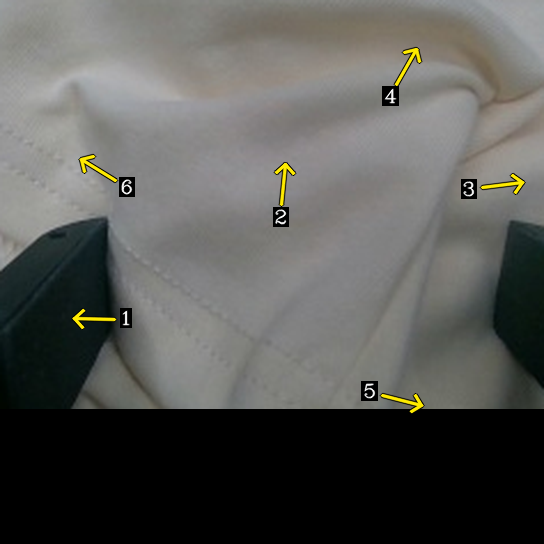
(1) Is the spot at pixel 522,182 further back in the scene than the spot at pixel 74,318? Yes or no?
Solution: yes
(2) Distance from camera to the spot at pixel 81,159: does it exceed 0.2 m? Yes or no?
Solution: no
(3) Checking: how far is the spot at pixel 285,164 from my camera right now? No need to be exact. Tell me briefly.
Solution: I'd estimate 0.10 m.
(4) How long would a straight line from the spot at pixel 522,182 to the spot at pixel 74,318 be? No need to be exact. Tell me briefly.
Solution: I get 0.09 m.
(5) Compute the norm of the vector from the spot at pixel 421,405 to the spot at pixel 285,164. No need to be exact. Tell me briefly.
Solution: 0.05 m or so.
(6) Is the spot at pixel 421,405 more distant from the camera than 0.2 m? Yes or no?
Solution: no
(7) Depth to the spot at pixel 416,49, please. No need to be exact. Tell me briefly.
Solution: Close to 0.11 m.
